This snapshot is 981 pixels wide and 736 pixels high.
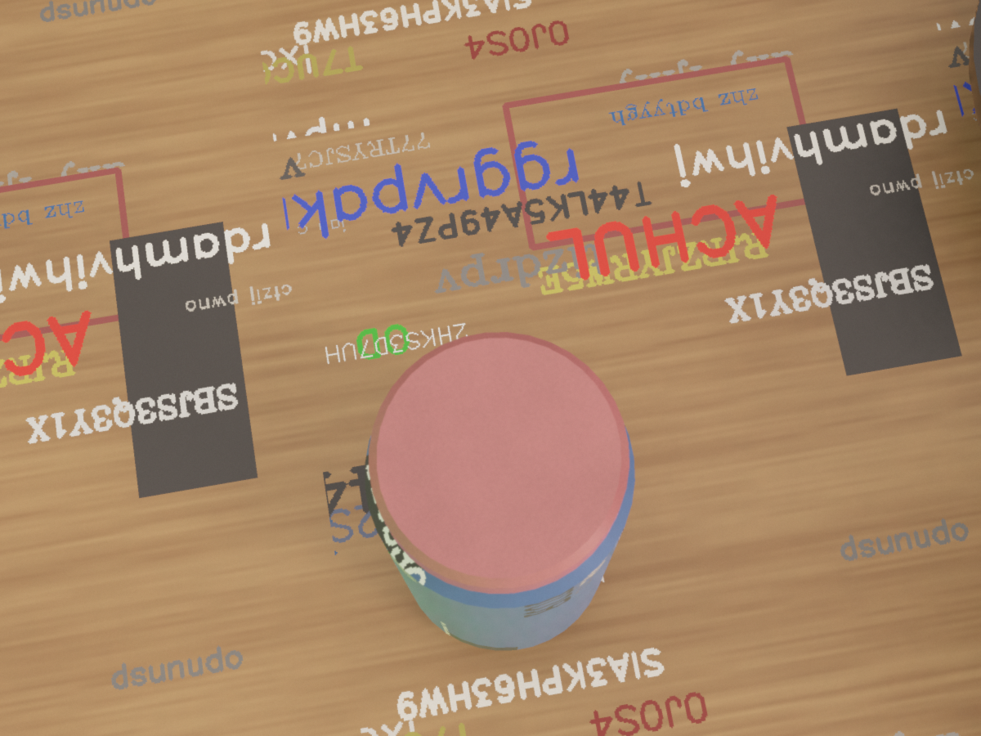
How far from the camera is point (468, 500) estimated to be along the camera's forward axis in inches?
13.77

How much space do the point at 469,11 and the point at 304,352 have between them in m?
0.137

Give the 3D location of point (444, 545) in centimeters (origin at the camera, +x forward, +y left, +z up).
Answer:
(34.7, 1.0, -4.0)

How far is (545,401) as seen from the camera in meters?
0.355

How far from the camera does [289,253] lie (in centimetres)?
52.7

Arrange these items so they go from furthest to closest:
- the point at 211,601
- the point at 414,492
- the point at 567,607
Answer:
the point at 211,601
the point at 567,607
the point at 414,492

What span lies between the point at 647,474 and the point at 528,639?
7.8 cm

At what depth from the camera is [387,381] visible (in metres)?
0.515

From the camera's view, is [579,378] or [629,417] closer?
[579,378]

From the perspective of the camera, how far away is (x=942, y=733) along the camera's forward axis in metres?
0.483

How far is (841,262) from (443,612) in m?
0.200

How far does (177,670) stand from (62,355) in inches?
4.47

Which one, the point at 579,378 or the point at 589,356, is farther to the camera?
the point at 589,356

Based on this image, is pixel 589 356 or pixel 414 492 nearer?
pixel 414 492

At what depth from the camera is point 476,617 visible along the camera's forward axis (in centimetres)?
38.9

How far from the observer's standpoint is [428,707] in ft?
1.598

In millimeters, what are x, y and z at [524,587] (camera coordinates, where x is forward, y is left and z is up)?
(350, -8, -50)

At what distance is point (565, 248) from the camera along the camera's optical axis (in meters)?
0.526

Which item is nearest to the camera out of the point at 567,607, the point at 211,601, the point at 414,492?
the point at 414,492

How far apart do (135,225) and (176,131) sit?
0.121 ft

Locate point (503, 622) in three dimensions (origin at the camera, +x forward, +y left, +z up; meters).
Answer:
(0.398, -0.003, -0.066)

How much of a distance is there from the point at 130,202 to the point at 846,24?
10.19 inches

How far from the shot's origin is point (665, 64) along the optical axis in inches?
21.36
